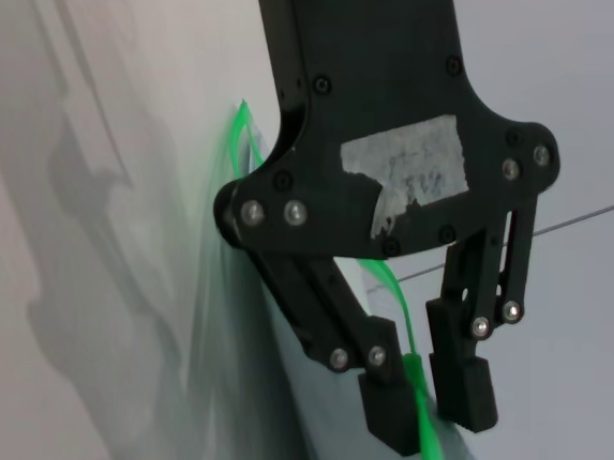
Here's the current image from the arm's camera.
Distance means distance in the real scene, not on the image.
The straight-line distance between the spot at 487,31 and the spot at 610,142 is 14 cm.
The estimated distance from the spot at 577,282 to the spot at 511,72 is 19 cm.
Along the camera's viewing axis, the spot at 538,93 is 55 cm out.
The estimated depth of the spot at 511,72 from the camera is 56 cm.
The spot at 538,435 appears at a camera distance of 52 cm.
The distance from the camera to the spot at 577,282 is 53 cm.
